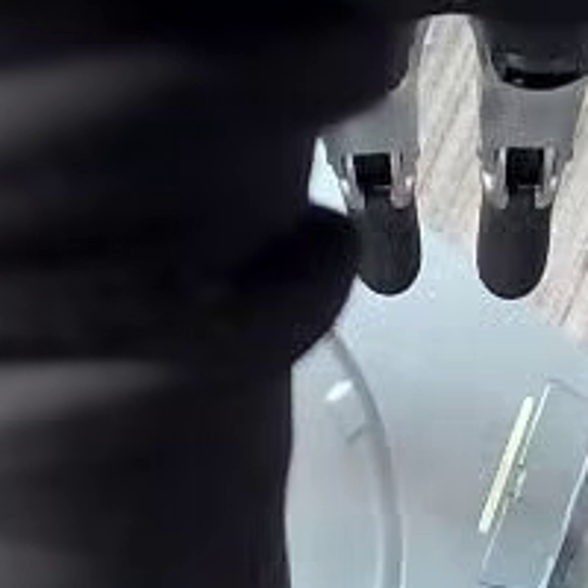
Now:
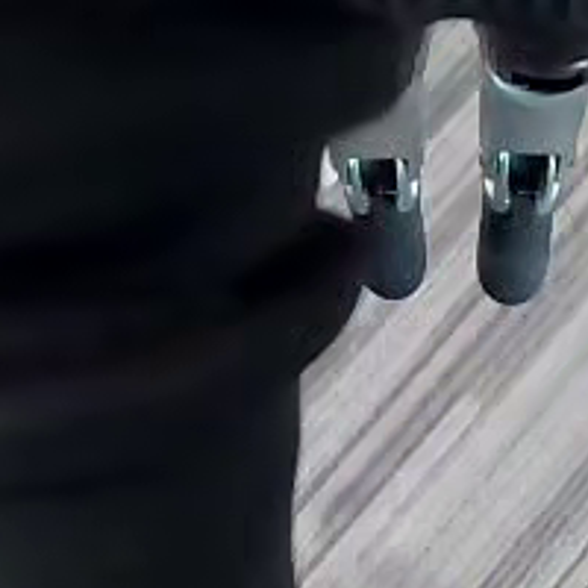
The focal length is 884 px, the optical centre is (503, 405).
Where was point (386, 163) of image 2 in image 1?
on the gripper
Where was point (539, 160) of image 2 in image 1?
on the gripper
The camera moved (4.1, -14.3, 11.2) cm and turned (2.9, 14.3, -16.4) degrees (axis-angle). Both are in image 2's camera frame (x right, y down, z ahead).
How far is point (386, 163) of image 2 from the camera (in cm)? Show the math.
In image 1: it moves with the camera, so can't triangulate
Depth ≈ 13.7 cm
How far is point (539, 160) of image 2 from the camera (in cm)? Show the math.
In image 1: it moves with the camera, so can't triangulate
Depth ≈ 15.0 cm
